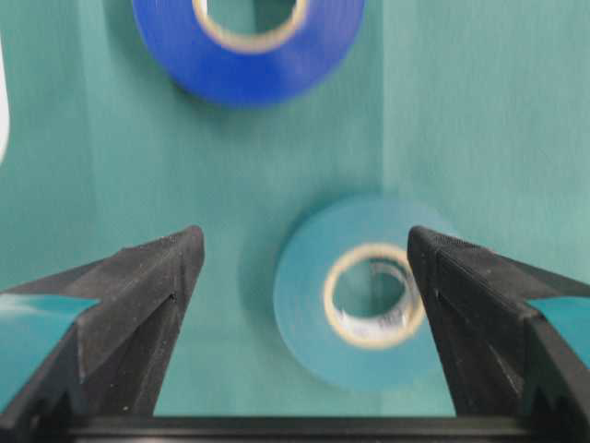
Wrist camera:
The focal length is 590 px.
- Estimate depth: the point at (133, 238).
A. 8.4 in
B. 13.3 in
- A
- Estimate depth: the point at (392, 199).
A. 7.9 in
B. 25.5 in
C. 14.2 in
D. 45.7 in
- A
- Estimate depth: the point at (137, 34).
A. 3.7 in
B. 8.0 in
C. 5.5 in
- B
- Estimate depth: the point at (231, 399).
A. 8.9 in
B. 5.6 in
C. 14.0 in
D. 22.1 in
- A
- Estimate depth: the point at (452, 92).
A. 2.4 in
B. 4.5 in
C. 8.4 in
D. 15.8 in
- C
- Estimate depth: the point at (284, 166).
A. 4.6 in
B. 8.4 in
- B
